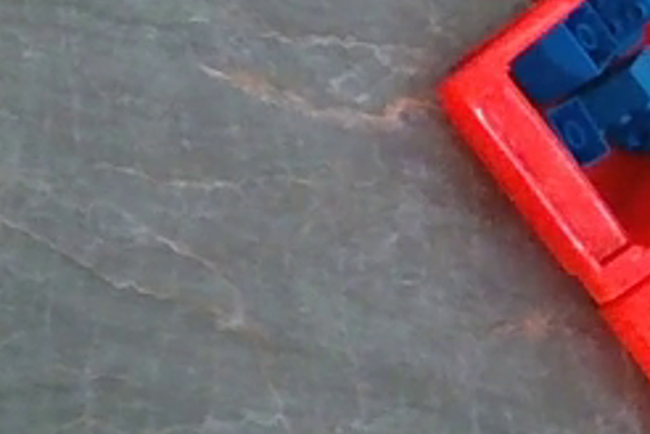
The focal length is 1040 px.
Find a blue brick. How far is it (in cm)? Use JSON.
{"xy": [577, 125], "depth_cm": 49.6}
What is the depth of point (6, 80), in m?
0.352
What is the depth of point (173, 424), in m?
0.337
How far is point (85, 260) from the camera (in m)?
0.343
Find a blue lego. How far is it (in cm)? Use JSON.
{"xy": [635, 107], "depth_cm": 50.5}
